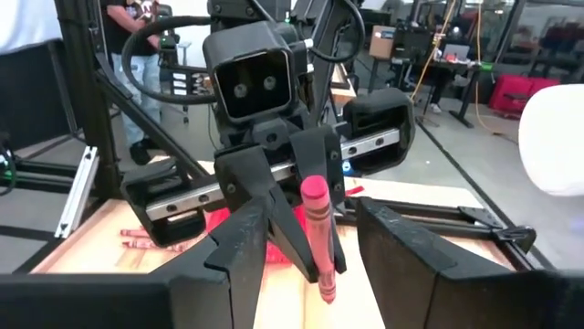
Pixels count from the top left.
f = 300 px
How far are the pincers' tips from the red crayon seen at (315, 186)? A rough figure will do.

Estimated at 0.02 m.

